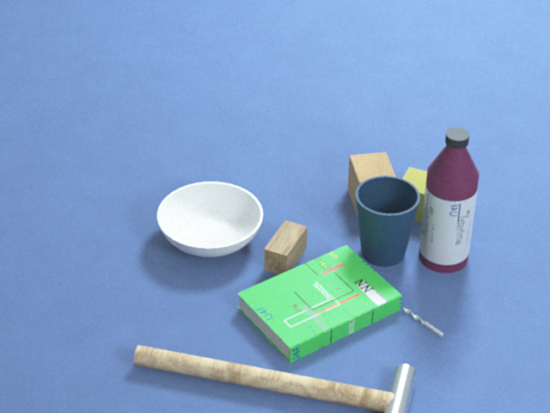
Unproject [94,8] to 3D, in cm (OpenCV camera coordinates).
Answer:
(-31.5, -34.5, 233.2)

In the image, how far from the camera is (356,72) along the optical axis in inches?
85.84

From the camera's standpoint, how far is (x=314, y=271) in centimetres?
175.8

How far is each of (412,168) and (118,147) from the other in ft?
1.471

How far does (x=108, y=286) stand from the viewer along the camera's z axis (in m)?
1.769

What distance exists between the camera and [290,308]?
1.702 m

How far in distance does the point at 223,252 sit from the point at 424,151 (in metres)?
0.400

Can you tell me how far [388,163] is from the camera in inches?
74.24

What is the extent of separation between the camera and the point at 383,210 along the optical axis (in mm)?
1824

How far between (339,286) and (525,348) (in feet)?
0.816

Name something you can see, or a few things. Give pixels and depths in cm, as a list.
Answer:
- block (285,248): 177.7 cm
- bottle (449,206): 172.5 cm

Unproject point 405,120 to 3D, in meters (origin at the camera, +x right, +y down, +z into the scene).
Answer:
(0.202, -0.133, 2.075)

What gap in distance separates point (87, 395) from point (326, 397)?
0.289 meters

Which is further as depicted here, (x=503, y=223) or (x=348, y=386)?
(x=503, y=223)

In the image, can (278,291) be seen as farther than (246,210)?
No

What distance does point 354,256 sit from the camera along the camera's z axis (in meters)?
1.782

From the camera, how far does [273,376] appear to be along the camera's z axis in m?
1.609

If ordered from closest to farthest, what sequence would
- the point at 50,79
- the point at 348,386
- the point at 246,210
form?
the point at 348,386
the point at 246,210
the point at 50,79
